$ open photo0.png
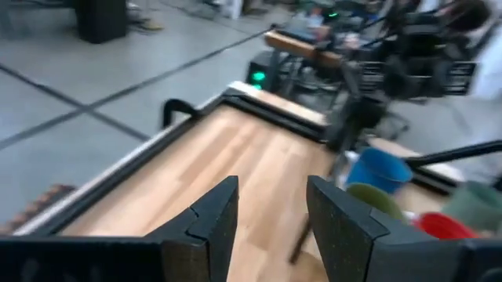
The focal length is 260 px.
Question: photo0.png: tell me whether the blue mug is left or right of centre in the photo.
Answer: Right

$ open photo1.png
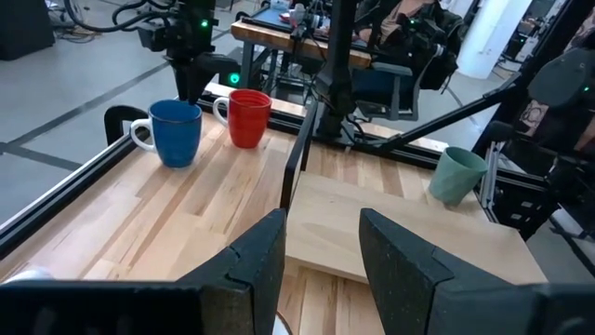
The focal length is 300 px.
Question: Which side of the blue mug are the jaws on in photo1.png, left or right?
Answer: Right

